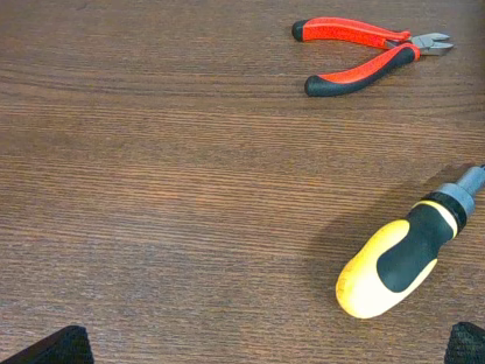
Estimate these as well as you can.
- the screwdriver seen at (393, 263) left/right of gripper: right
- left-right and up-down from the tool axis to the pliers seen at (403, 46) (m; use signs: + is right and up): +0.089, +0.060
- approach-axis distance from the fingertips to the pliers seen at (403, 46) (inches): 8.1
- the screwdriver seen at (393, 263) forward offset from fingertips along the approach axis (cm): 6.6
